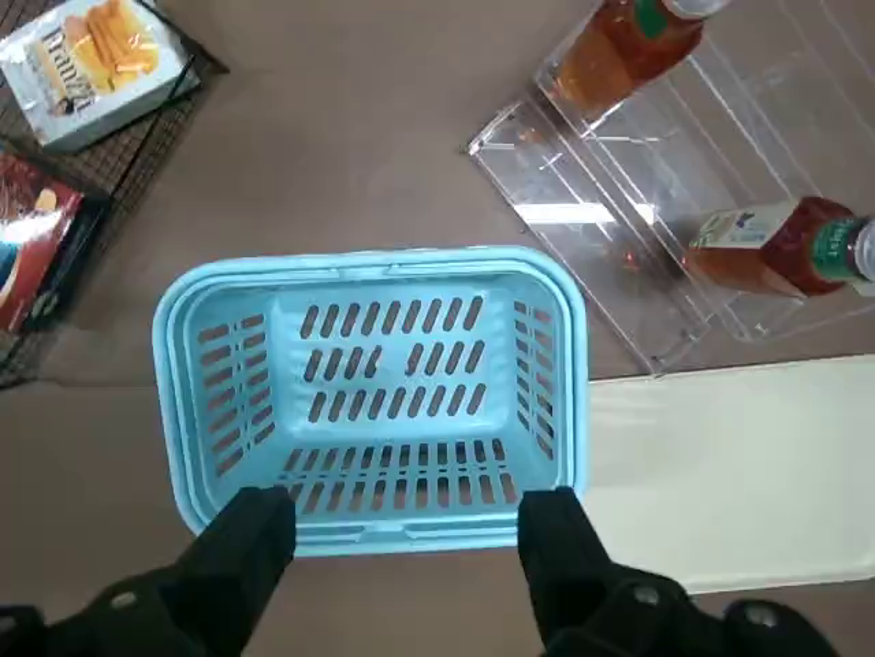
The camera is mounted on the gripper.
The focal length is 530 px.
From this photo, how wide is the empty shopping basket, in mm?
320 mm
